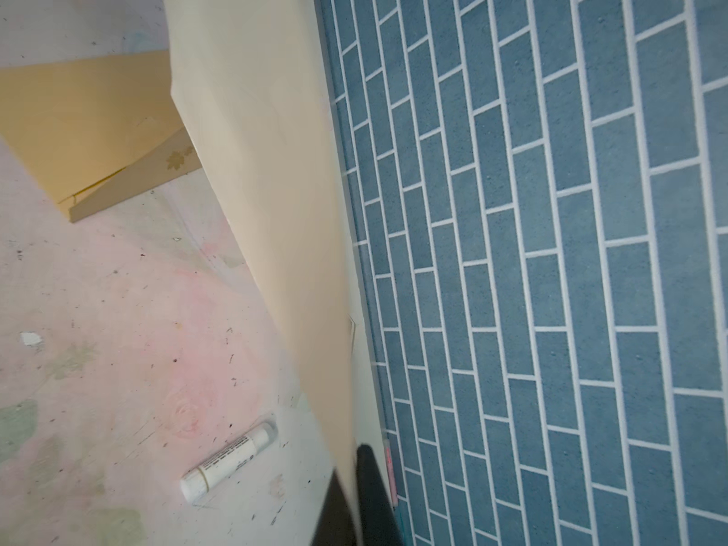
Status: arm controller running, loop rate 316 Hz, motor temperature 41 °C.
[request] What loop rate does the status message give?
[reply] The loop rate is 316 Hz.
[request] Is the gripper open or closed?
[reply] Closed
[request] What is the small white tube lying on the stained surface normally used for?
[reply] Gluing things together
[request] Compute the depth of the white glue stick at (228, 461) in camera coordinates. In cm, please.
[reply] 31.0 cm
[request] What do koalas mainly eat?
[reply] Eucalyptus leaves
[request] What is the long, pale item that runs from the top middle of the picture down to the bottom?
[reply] A sheet of paper
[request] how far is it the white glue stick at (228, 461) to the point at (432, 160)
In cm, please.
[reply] 45.5 cm
